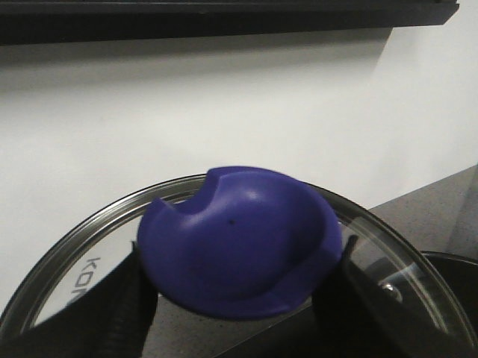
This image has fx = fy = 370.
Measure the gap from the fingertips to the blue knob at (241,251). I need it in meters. 0.008
